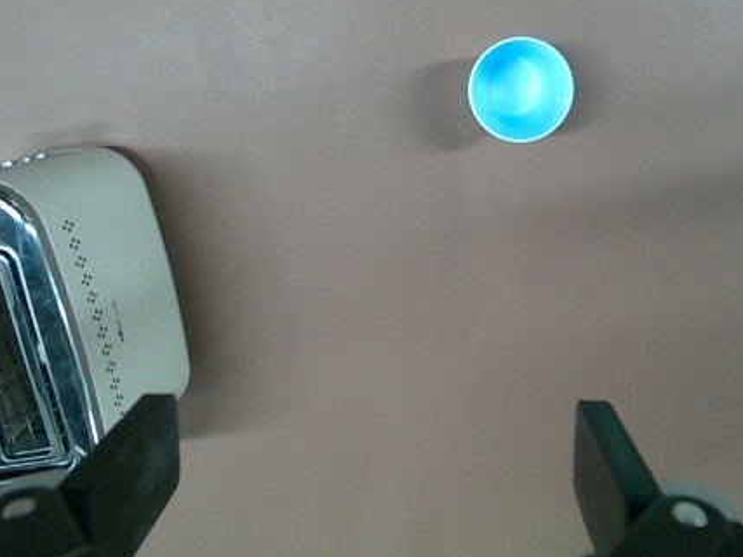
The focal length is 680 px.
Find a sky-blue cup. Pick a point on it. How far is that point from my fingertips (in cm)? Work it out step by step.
Where the fingertips would meet: at (379, 436), depth ~ 16.4 cm
Sky-blue cup: at (522, 82), depth ~ 57.1 cm
Ahead = object depth - fingertip depth = 57.1 - 16.4 = 40.7 cm
Right of the fingertips ~ 9.6 cm
Down from the fingertips ~ -14.6 cm
Straight-line distance = sqrt(ahead**2 + right**2 + down**2) = sqrt(40.7**2 + 9.6**2 + (-14.6)**2) = 44.3 cm
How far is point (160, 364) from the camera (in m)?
0.559
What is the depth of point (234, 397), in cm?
64.0
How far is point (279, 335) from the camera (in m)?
0.627
